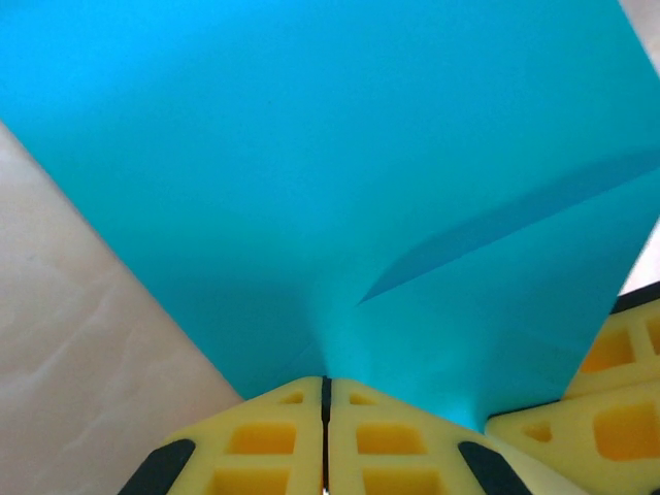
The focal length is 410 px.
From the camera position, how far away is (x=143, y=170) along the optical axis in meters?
0.073

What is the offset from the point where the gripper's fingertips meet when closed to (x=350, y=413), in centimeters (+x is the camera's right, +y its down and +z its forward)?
(0.4, -0.5, -2.1)

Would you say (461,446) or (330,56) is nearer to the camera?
(461,446)

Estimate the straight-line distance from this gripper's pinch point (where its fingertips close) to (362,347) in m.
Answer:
0.015

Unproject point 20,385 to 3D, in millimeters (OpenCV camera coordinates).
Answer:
(-52, 23, 69)

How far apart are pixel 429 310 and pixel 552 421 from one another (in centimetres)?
3.5

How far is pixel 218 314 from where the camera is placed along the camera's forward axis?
82mm

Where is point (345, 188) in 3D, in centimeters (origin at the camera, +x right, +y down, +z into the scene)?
(0.5, -1.4, 9.0)

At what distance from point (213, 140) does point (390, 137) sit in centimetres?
4.0

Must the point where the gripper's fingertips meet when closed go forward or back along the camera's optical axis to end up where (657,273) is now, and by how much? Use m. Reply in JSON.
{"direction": "forward", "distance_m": 0.063}

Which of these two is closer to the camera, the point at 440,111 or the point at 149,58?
the point at 149,58

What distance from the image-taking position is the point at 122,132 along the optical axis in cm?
7.1

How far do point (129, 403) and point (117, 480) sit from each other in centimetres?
1.5

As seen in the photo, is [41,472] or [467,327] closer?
[41,472]

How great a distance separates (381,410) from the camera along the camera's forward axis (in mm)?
74

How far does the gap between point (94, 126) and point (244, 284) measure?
0.039 m

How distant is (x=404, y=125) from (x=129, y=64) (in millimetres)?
59

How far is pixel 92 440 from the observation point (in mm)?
75

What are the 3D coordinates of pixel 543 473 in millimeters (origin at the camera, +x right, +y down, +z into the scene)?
(38, 38, 69)

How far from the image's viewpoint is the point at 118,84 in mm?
69

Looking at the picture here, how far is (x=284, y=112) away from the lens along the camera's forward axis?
8.3 centimetres

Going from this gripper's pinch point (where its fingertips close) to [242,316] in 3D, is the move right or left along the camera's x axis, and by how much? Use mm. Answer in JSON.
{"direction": "left", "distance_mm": 17}

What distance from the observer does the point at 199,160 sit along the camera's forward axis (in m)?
0.077

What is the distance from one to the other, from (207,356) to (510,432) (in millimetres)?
62

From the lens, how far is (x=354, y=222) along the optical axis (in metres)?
0.092
